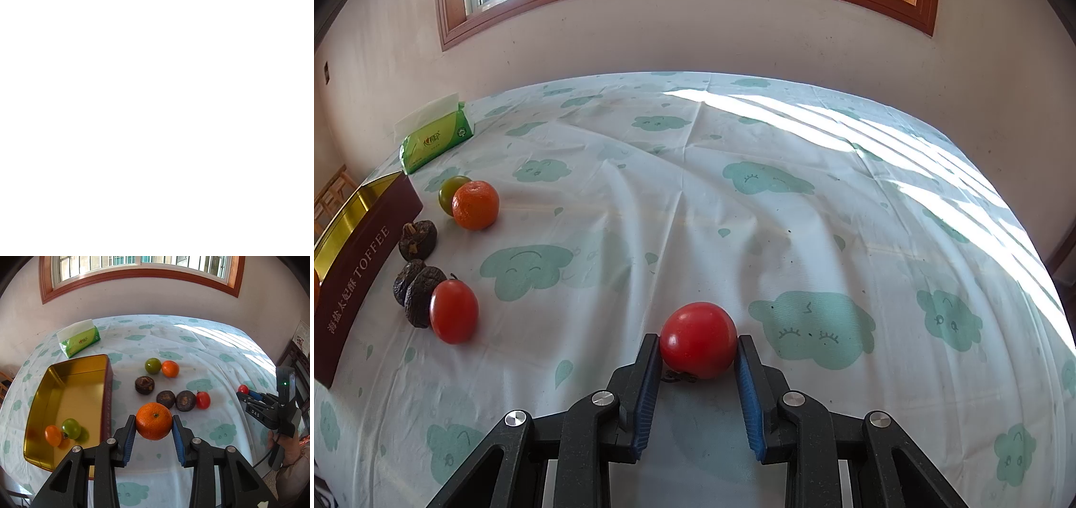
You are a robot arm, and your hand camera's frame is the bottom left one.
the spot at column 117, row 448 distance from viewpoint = 71 mm
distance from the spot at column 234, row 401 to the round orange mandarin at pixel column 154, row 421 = 230 mm
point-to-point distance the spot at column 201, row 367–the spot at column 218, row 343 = 200 mm
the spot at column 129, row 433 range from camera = 86 mm
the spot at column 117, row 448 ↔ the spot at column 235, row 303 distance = 1143 mm
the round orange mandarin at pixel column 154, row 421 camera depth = 103 mm
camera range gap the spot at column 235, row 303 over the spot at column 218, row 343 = 225 mm
